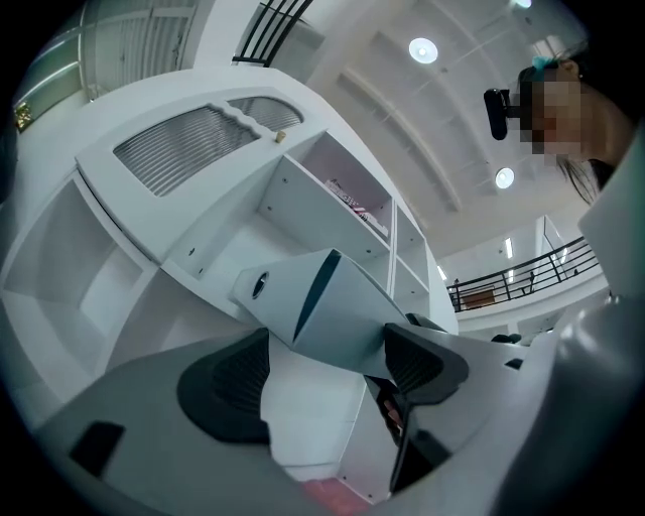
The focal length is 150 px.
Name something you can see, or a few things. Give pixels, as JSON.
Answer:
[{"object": "folder", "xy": [333, 297]}]

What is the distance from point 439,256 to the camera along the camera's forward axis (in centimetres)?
477.1

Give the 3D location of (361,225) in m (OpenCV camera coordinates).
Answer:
(0.101, -0.085, 0.409)

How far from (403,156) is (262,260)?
5186 millimetres

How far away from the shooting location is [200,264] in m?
0.274

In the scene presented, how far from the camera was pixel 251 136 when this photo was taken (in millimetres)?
269

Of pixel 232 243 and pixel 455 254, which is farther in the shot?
pixel 455 254

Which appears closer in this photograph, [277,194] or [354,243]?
[277,194]

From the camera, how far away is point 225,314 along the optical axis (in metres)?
0.346

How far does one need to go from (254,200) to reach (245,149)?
151 millimetres

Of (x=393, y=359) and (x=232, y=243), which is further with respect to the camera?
(x=232, y=243)

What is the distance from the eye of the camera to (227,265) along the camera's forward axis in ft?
1.272

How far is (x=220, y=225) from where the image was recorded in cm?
26.1

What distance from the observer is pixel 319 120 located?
1.561 ft

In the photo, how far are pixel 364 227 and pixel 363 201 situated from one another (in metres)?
0.334

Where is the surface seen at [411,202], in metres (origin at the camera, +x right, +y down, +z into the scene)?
(3.004, -1.866, 4.697)

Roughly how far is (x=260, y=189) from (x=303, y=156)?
0.990ft

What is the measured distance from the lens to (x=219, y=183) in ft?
0.634
